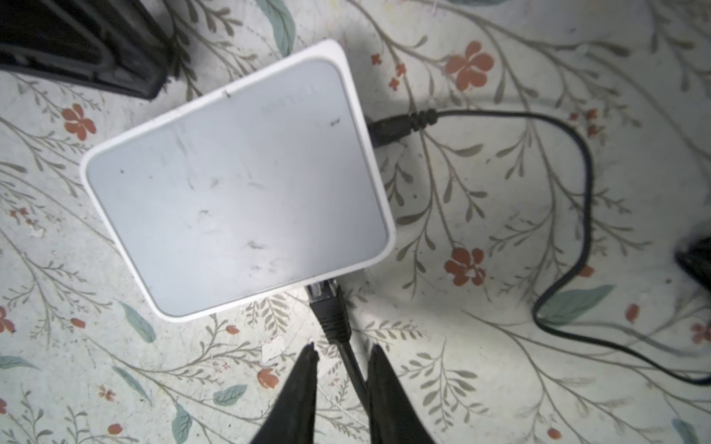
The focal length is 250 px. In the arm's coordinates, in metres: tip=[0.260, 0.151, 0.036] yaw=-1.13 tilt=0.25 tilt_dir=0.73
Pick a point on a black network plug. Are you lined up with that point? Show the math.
Black network plug: pixel (327, 303)
Spot straight below the gripper: (342, 334)
Error right in the image: about -0.006 m
Error up in the image: about 0.014 m
Image right, in the arm's axes = (cos(yaw), sin(yaw)) = (cos(-1.13), sin(-1.13)) = (0.427, -0.904)
Image up, in the arm's axes = (-sin(yaw), cos(yaw)) = (0.904, 0.427)
Move = error right * image right + error up * image up = -0.006 * (0.427, -0.904) + 0.014 * (0.904, 0.427) = (0.010, 0.011) m
New position = tip + move = (0.260, 0.151) + (0.010, 0.011) = (0.270, 0.162) m
Length of the move = sqrt(0.010^2 + 0.011^2) = 0.015 m
Lined up (within 0.02 m)? 0.015 < 0.02, so yes
